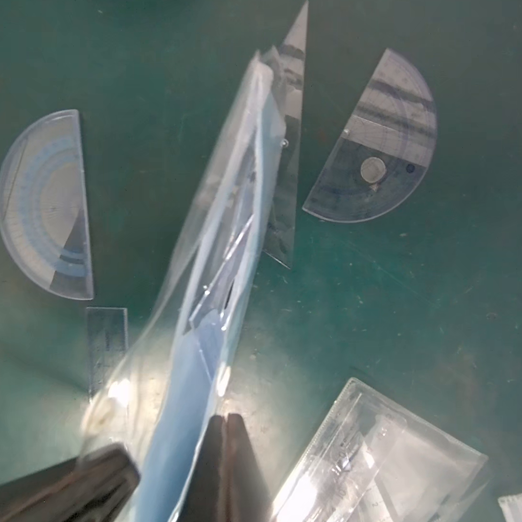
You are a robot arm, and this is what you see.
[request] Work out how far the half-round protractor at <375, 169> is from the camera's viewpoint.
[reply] 17.6cm
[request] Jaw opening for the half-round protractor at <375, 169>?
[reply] 4.9cm
